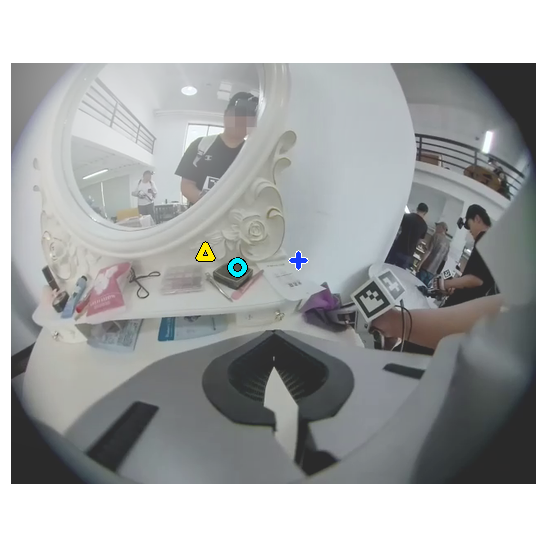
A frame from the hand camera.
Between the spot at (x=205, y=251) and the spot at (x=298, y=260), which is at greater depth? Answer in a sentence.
The spot at (x=298, y=260) is the more distant one.
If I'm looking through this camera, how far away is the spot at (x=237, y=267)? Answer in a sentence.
I'd say 0.269 m.
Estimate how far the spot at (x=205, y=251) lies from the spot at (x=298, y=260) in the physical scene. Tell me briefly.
Roughly 0.308 m in a straight line.
